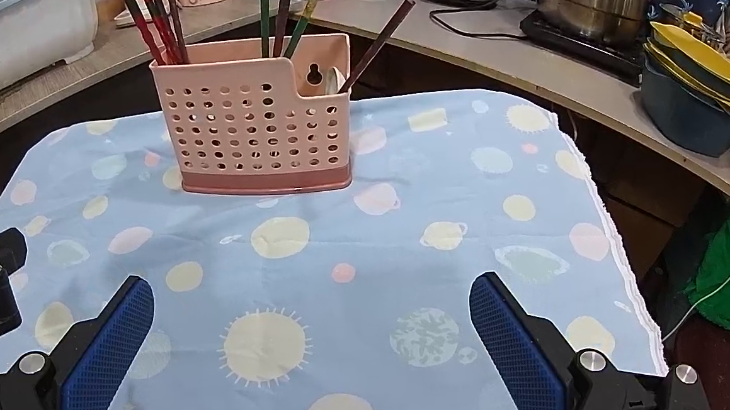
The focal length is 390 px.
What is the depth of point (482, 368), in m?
0.235
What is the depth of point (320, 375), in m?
0.250
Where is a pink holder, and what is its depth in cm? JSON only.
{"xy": [254, 125], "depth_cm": 36.0}
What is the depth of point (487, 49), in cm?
65.8
